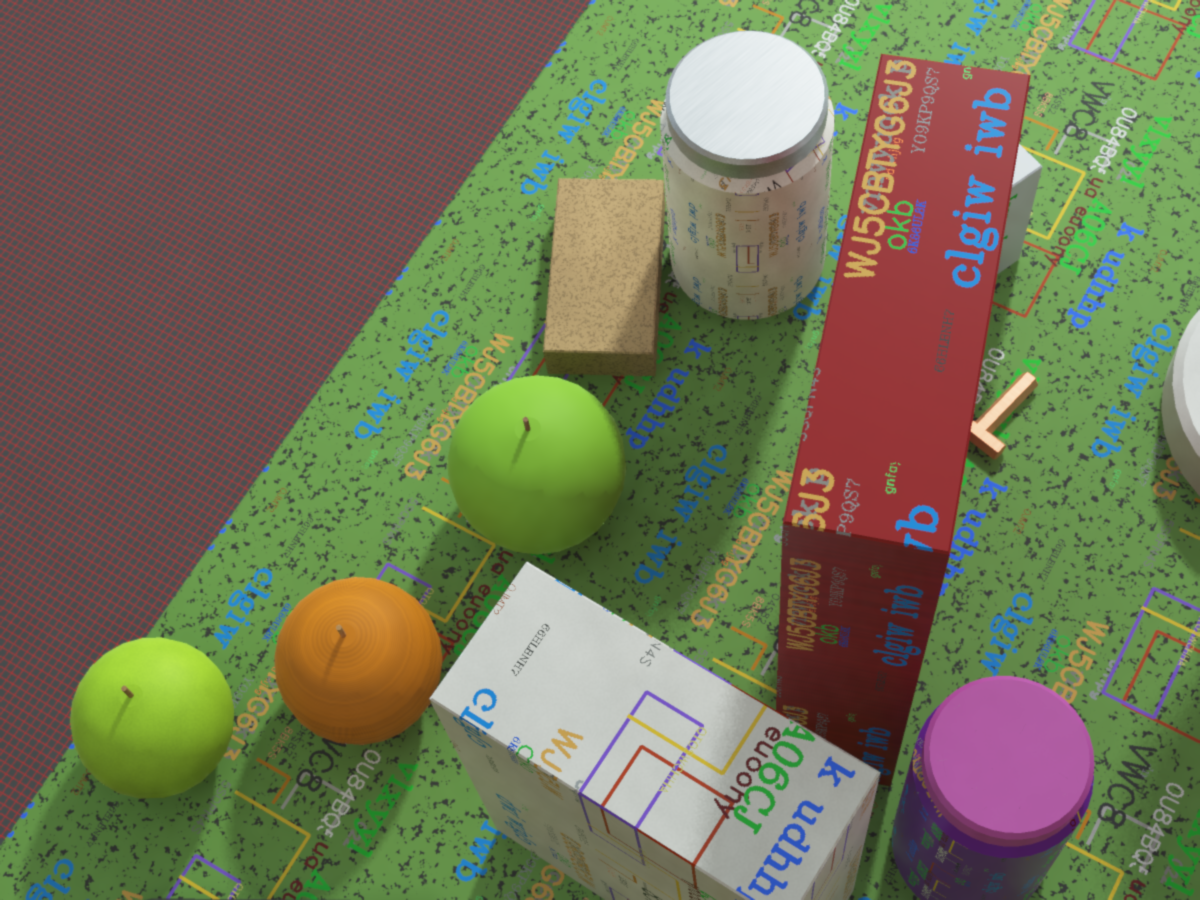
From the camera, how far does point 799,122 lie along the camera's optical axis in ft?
2.713

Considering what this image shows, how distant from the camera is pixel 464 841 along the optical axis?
84.6 centimetres

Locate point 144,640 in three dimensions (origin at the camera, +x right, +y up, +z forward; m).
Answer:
(-0.206, -0.086, 0.843)

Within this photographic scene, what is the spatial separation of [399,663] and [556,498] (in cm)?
10.2

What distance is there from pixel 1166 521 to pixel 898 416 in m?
0.329

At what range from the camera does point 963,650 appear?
86.6cm

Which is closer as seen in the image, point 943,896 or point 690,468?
point 943,896

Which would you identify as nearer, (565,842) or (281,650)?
(565,842)

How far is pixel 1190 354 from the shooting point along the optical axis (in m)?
0.883

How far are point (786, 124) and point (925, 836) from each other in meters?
0.314

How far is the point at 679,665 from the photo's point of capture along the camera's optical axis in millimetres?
668

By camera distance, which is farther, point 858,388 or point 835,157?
point 835,157

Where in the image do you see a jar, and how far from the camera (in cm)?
(747,173), 82.8 cm

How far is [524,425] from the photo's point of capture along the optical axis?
0.840m

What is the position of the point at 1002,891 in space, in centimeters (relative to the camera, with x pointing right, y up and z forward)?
(16.3, -17.9, 75.6)

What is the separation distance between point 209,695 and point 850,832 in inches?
12.32

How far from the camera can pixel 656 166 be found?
3.254ft

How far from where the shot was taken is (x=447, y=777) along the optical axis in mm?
859
